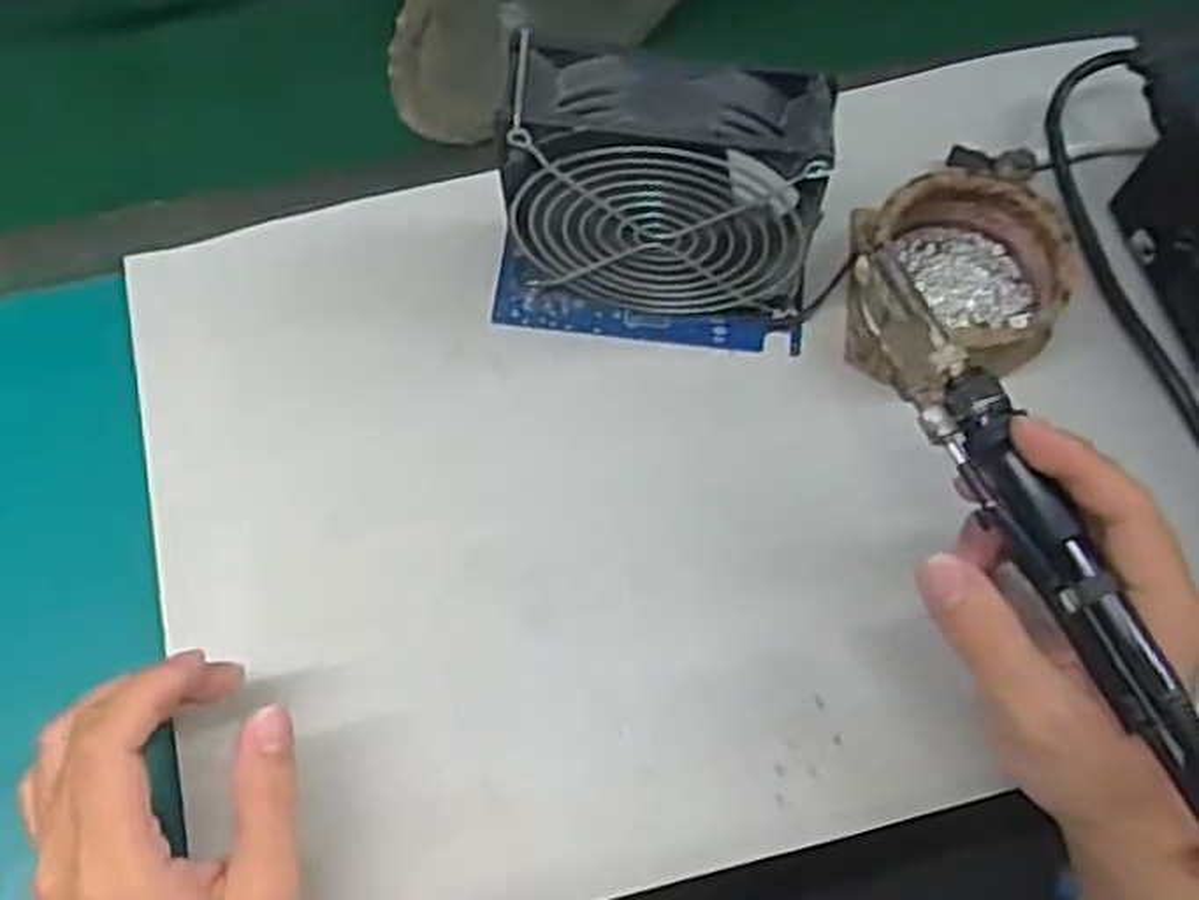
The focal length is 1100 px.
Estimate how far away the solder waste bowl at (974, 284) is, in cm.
46.5
